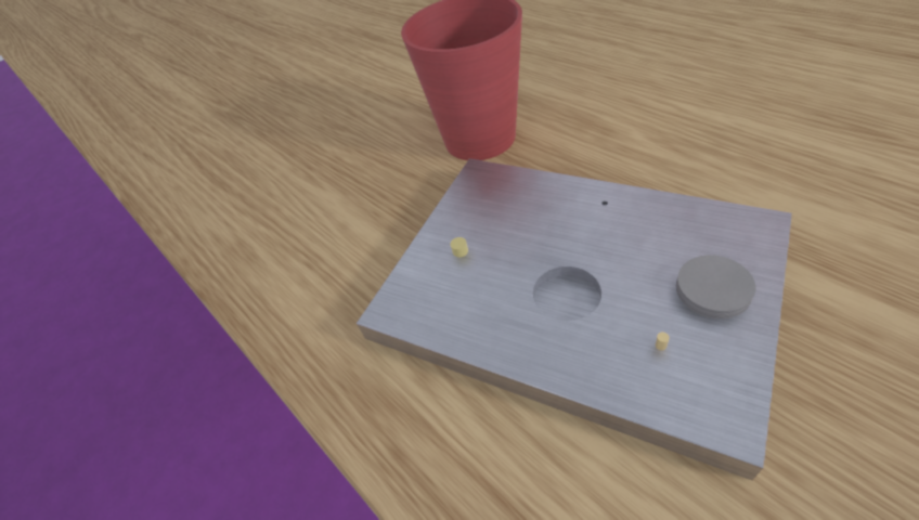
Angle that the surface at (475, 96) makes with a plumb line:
8 deg
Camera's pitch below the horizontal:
48 deg
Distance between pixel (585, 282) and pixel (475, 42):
22cm
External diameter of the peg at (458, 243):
1cm
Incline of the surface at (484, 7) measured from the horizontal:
82 deg
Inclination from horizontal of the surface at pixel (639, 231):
0 deg
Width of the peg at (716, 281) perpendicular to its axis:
4cm
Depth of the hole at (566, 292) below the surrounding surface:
1cm
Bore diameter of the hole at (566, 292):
4cm
